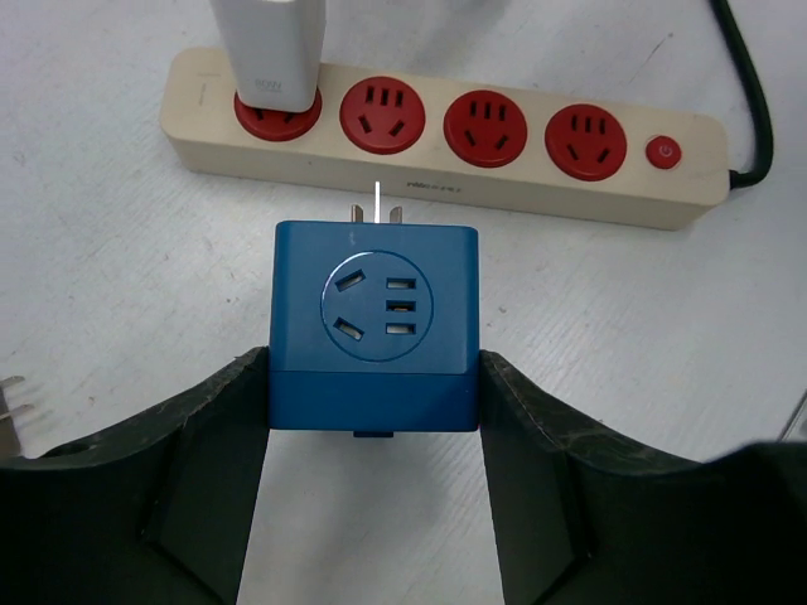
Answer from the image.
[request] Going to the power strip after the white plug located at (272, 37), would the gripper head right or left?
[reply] right
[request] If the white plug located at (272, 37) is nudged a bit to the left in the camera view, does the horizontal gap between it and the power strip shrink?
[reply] no
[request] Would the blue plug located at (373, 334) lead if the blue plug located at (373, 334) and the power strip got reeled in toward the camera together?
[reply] yes
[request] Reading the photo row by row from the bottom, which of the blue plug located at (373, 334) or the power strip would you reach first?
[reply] the blue plug
